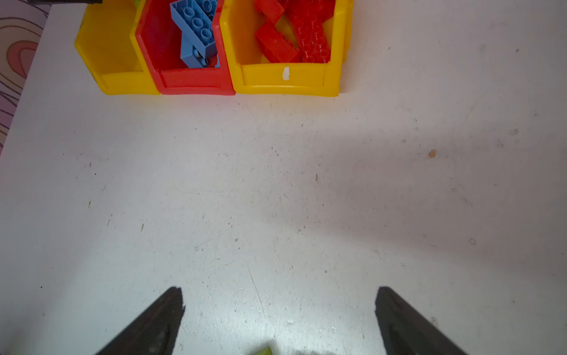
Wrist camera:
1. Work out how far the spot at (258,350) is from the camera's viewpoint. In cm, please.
About 21.0 cm from the camera.
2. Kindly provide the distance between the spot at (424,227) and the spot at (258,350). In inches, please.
Around 7.7 in, point to point.
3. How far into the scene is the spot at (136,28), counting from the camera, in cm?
Roughly 24.7 cm.
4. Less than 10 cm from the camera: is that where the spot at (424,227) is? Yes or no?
No.
